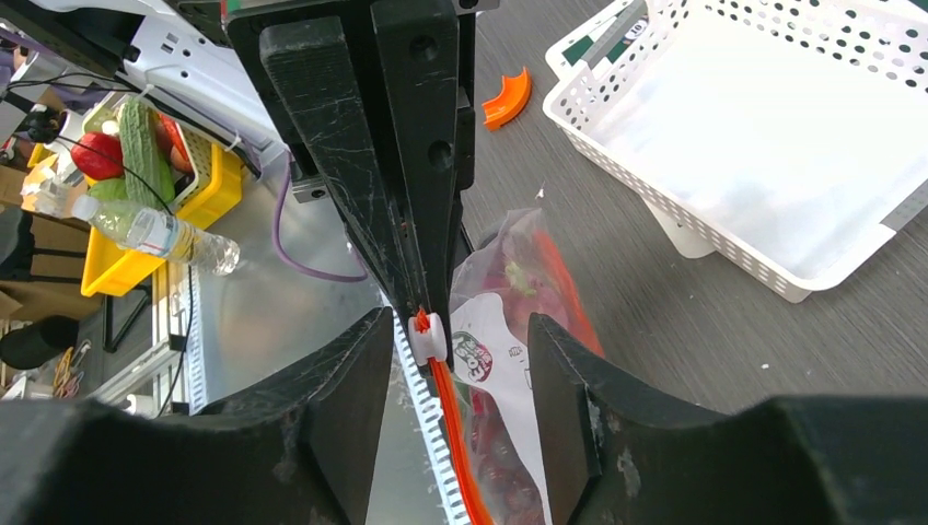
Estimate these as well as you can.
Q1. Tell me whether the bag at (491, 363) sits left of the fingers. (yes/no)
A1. no

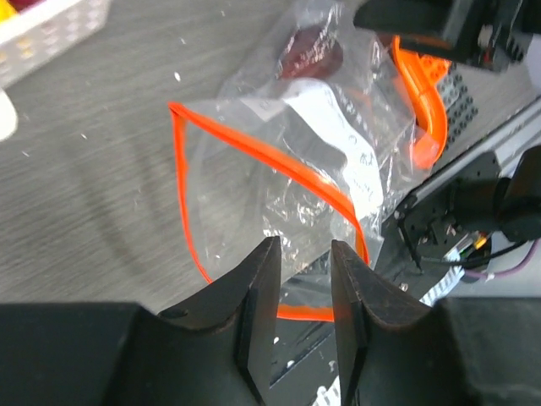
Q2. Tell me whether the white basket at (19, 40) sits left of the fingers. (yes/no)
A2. yes

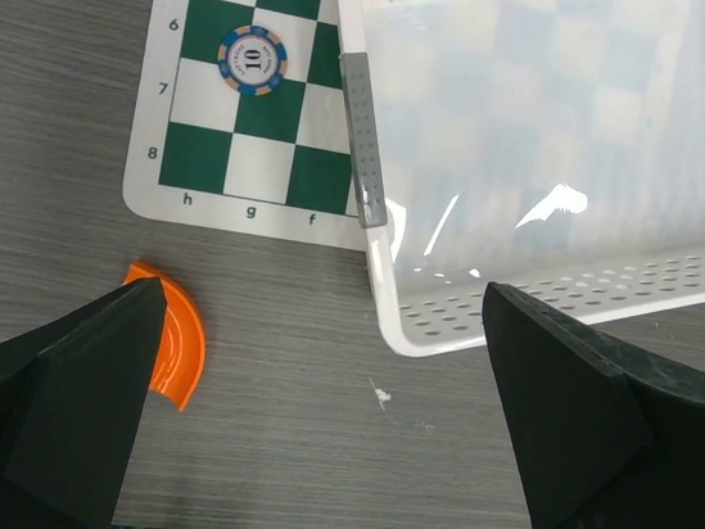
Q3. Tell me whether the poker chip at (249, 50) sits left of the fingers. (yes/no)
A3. yes

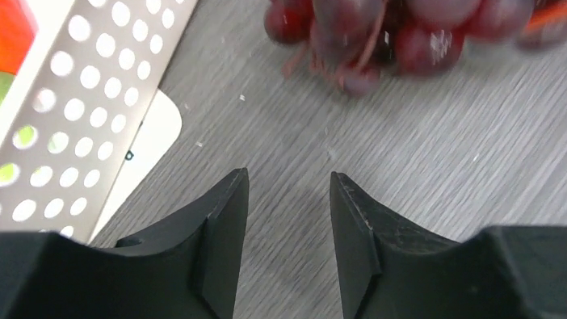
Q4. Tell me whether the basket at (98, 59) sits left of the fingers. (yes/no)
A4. yes

